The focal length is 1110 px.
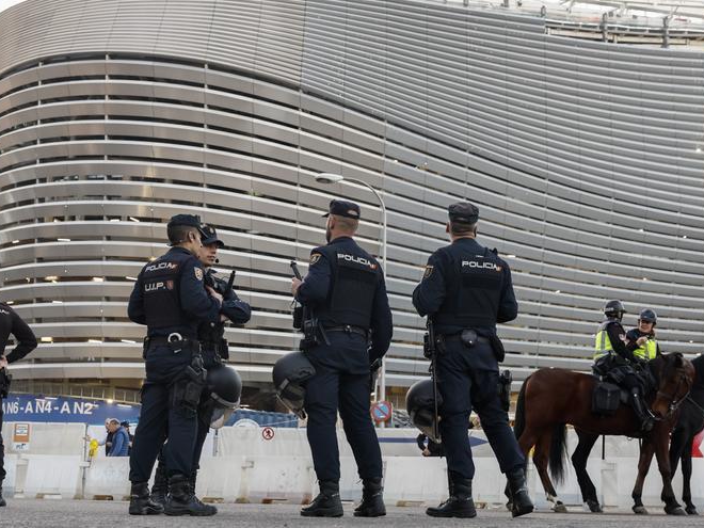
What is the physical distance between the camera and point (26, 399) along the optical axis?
51.6m

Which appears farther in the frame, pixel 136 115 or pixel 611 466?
pixel 136 115

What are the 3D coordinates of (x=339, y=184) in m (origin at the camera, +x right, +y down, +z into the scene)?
(-0.76, -4.94, 68.57)

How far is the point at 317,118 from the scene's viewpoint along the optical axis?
68529mm

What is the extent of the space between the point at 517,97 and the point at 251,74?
21.1m

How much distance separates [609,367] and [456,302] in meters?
4.92

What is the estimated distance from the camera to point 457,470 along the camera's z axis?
27.1 feet

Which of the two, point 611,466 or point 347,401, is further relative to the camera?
point 611,466

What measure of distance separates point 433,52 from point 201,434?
221 ft

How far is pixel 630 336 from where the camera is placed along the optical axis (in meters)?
13.4

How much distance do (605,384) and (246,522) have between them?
6.86m

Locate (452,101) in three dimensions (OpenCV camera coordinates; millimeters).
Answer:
(6765, -10890, 74806)

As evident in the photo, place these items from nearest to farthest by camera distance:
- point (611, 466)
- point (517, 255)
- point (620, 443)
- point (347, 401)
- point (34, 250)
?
point (347, 401), point (611, 466), point (620, 443), point (34, 250), point (517, 255)

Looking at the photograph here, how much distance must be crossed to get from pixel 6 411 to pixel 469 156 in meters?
37.0

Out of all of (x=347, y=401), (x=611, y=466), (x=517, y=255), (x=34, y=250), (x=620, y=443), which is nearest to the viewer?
(x=347, y=401)

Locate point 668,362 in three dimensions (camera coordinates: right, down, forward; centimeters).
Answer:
(368, 114, 1304)

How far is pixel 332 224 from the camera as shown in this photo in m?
8.51

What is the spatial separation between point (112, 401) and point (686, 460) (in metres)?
50.2

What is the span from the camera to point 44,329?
209 feet

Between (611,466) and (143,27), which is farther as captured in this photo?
(143,27)

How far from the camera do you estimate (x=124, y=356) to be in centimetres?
6170

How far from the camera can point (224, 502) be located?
50.7 feet

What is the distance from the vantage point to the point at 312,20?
6802 centimetres
